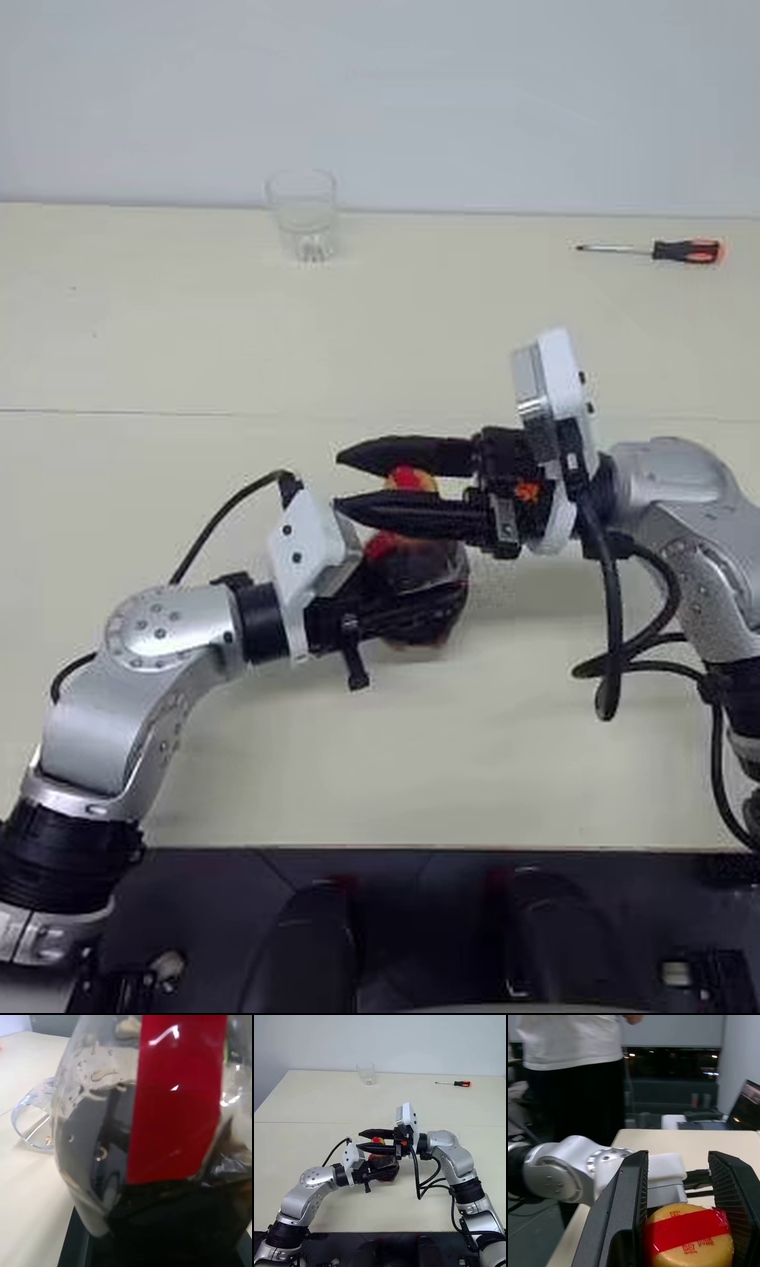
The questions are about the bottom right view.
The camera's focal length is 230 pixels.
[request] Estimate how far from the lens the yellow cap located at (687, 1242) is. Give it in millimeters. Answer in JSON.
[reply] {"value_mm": 69}
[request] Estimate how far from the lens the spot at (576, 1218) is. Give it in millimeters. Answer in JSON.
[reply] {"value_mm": 343}
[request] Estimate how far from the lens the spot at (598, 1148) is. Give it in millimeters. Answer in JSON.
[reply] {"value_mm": 252}
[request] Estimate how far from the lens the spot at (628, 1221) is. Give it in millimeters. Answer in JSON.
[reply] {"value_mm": 61}
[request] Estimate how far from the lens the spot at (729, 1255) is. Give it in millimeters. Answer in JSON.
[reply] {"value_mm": 64}
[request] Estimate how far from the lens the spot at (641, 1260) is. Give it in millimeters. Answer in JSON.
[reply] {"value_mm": 66}
